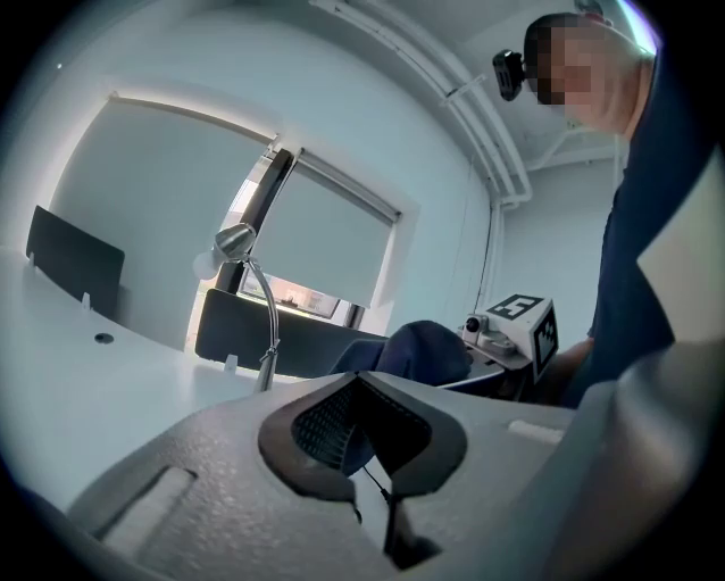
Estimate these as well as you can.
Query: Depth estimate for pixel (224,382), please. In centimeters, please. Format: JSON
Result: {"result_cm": 40.2}
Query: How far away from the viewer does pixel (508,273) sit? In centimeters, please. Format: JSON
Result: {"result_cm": 150.7}
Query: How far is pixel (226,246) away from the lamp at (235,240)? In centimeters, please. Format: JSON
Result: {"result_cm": 1.7}
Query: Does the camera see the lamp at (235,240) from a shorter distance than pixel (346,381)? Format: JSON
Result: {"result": false}
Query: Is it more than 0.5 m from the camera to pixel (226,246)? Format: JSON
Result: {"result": false}
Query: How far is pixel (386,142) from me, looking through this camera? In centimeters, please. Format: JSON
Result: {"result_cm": 80.7}
